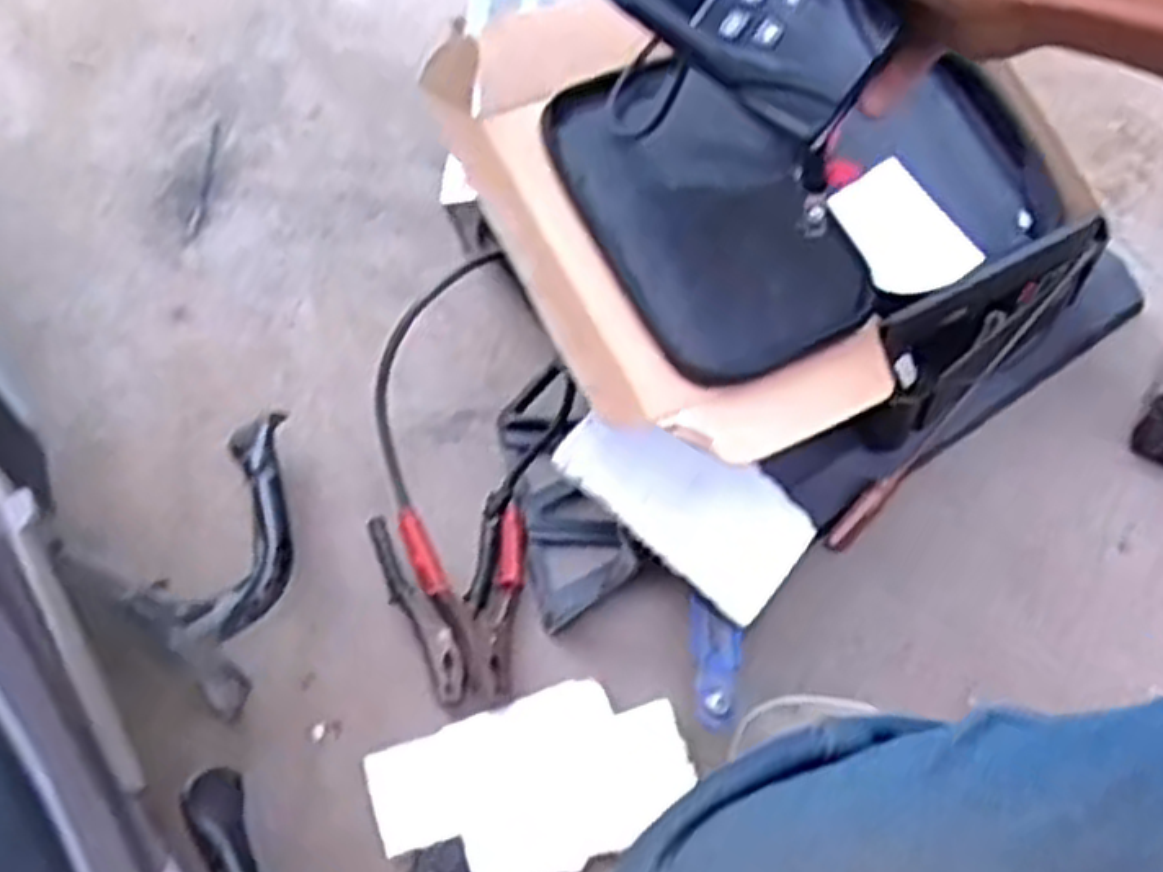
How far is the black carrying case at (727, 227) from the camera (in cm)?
66.9
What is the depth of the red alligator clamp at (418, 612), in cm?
78.6
